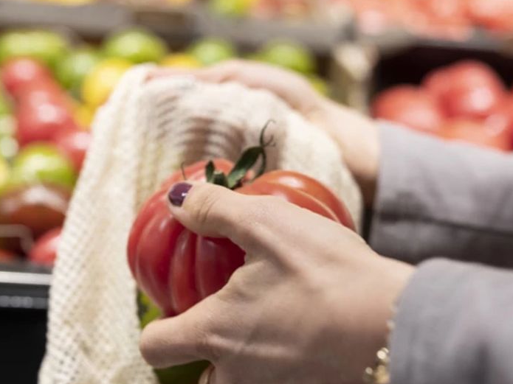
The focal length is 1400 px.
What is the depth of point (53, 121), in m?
1.263
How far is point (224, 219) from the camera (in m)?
0.678
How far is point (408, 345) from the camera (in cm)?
63.2
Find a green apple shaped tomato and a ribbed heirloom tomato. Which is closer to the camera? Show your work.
Green apple shaped tomato: pixel (178, 371), depth ≈ 79.1 cm
Ribbed heirloom tomato: pixel (211, 258), depth ≈ 71.5 cm
Compare the depths: 71.5 < 79.1
Closer: ribbed heirloom tomato
